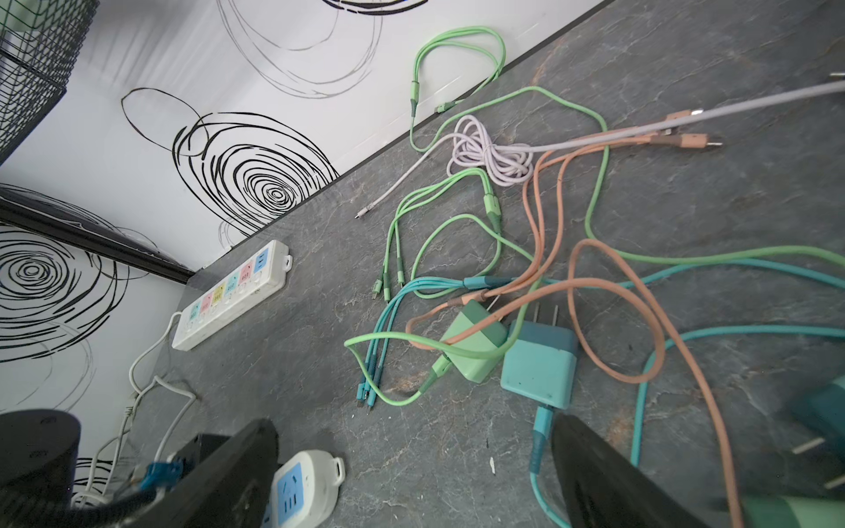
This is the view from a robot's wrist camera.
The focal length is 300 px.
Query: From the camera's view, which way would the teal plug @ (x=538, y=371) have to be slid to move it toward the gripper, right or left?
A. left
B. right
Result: A. left
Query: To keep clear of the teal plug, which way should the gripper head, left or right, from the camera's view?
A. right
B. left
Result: B. left
